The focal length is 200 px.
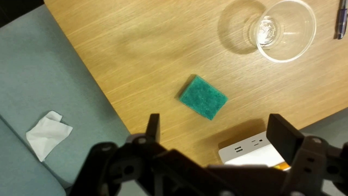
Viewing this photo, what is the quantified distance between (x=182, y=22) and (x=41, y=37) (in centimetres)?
48.2

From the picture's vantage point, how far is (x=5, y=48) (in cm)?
60.8

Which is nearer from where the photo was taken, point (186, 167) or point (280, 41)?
point (186, 167)

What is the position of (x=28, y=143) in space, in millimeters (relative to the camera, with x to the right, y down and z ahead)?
(-512, 156, 695)

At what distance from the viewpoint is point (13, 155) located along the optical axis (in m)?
0.630

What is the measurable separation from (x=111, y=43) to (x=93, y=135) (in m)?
0.451

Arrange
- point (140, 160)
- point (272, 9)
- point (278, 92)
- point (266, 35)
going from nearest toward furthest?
1. point (140, 160)
2. point (272, 9)
3. point (266, 35)
4. point (278, 92)

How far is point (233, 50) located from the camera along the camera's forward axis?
39.5cm

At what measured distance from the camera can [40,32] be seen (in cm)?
60.0

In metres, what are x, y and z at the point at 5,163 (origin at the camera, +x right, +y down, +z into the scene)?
(-0.508, 0.193, 0.597)

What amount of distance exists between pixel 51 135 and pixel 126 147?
2.342ft

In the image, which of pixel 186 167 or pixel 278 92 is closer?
pixel 186 167

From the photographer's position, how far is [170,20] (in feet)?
1.211

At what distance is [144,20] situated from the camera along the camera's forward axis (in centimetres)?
36.7

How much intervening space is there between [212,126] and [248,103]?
0.307 feet

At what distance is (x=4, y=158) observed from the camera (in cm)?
60.4

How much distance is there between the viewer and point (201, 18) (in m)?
0.372
